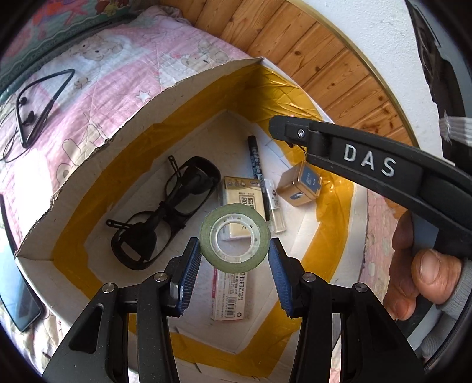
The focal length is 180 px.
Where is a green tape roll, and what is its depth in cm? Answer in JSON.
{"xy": [235, 213], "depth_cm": 12.3}
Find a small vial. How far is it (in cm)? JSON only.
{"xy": [277, 225], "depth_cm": 25.4}
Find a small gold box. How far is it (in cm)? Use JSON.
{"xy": [298, 186], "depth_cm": 24.3}
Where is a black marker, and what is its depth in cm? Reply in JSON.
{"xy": [251, 140], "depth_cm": 27.4}
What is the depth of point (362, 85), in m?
0.316
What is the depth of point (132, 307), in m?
0.062
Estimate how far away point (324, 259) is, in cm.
19.2
